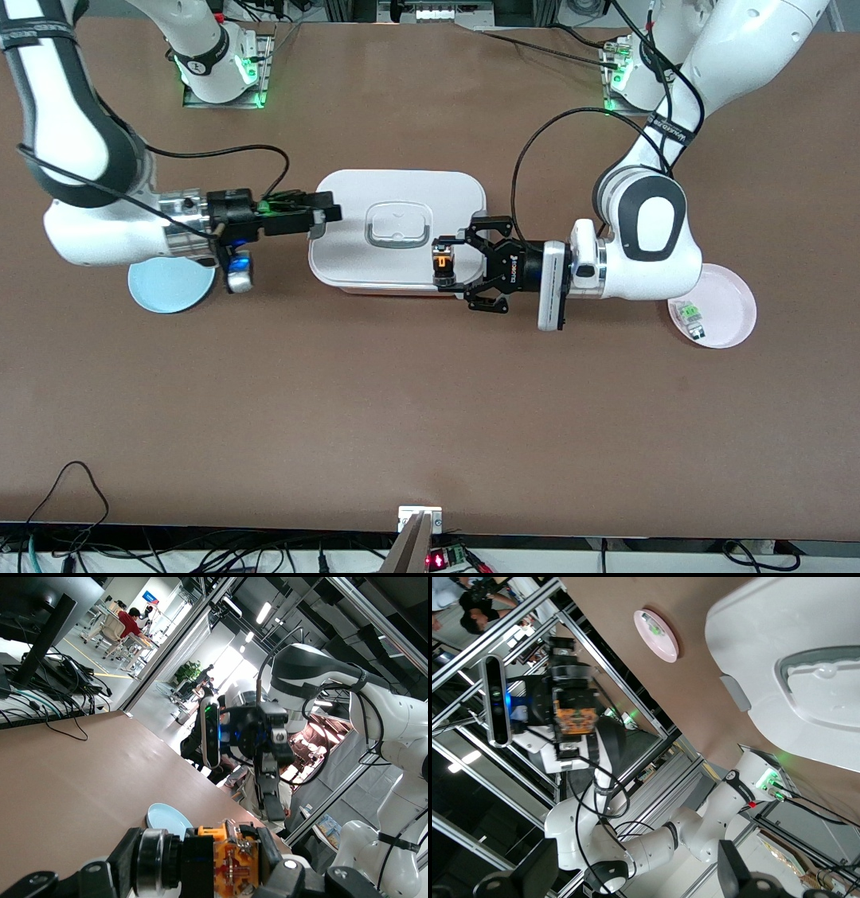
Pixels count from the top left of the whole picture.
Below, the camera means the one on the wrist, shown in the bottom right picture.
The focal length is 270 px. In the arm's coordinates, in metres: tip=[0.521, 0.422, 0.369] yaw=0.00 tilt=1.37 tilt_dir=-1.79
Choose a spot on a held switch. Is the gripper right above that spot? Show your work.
Held switch: at (574, 715)
Spot straight below the gripper: (858, 623)
Gap right in the picture: about -0.151 m
Gap up in the picture: about -0.142 m
Picture right, in the arm's axes = (cos(yaw), sin(yaw)) = (cos(0.00), sin(0.00)) = (1.000, 0.000)
Picture up, in the arm's axes = (-sin(yaw), cos(yaw)) = (0.000, 1.000)
Move = gap right * picture right + gap up * picture up = -0.151 * (1.000, 0.000) + (-0.142) * (0.000, 1.000) = (-0.151, -0.142) m
Goal = tip + move = (0.521, 0.422) + (-0.151, -0.142) = (0.370, 0.280) m
Length of the move = sqrt((-0.151)^2 + (-0.142)^2) = 0.207 m
Lined up (within 0.02 m)? 0.207 >= 0.02, so no
